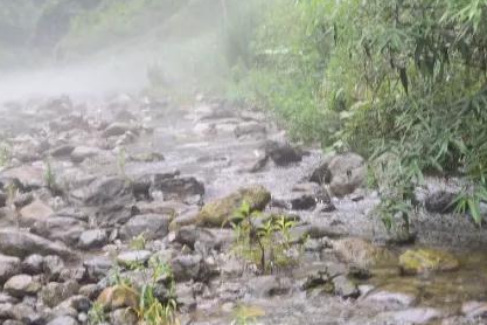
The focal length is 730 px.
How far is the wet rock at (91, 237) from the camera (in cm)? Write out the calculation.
Endpoints: (76, 240), (110, 237)
Real size ≈ 32.0 cm
Apparent size = sqrt((110 - 76)^2 + (240 - 237)^2) = 34 px
Depth = focal length * real size / apparent size = 730 * 32.0 / 34 = 687.1 cm
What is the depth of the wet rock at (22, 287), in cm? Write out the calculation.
Endpoints: (2, 286), (41, 286)
Real size ≈ 29.6 cm
Apparent size = 41 - 2 = 39 px
Depth = focal length * real size / apparent size = 730 * 29.6 / 39 = 554.1 cm
